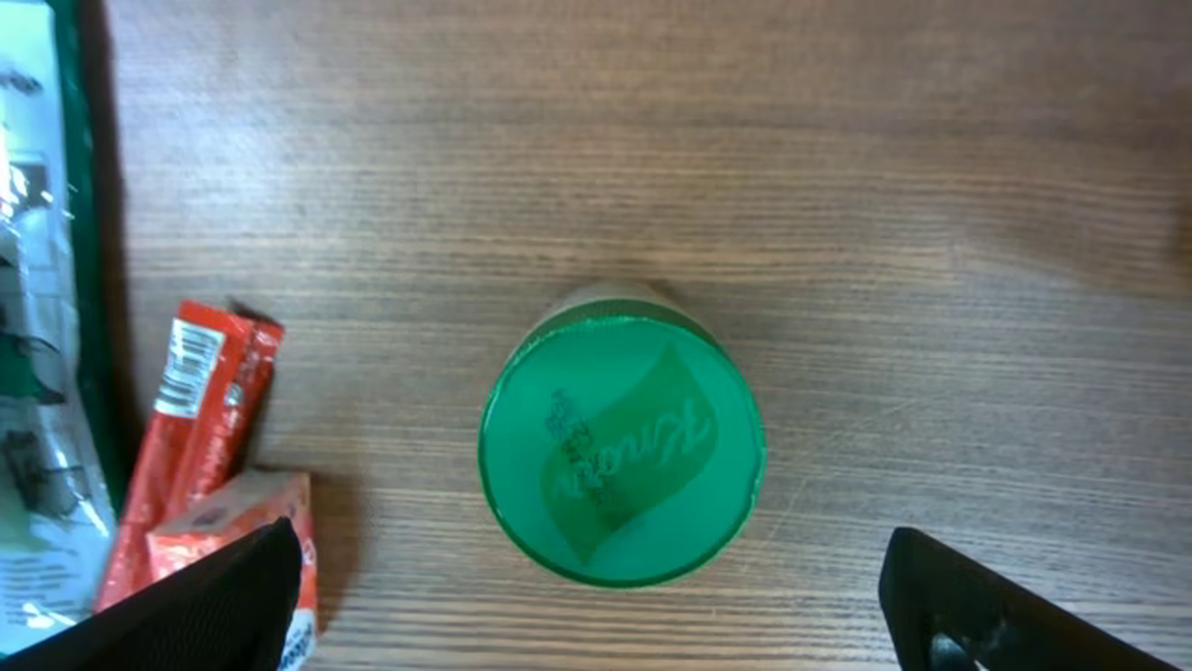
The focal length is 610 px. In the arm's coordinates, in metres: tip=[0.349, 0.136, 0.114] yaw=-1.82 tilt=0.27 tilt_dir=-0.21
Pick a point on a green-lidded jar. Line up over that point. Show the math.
Green-lidded jar: at (623, 438)
Going straight down, the gripper lands at: (592, 467)
Error right in the image ~ 0.007 m
Error up in the image ~ 0.007 m
Image right, in the arm's axes = (cos(yaw), sin(yaw)) = (cos(-1.82), sin(-1.82)) = (-0.247, -0.969)
Image up, in the arm's axes = (-sin(yaw), cos(yaw)) = (0.969, -0.247)
Move = error right * image right + error up * image up = 0.007 * (-0.247, -0.969) + 0.007 * (0.969, -0.247) = (0.005, -0.009) m
Target = tip + move = (0.349, 0.136) + (0.005, -0.009) = (0.354, 0.127) m
Length of the move = sqrt(0.005**2 + (-0.009)**2) = 0.010 m
Lined up before the move (within 0.02 m)? 0.010 < 0.02, so yes
